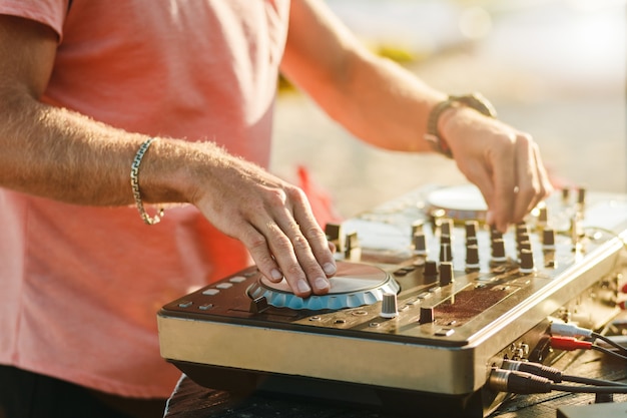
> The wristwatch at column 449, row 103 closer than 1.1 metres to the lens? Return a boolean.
false
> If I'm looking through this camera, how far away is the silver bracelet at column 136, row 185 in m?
1.25 metres
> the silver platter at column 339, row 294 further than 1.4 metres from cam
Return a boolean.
false
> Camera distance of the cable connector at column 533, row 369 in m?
1.13 metres
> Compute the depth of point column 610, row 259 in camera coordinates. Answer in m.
1.34 metres
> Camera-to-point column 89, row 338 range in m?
1.48 metres
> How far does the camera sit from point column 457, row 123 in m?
1.54 metres
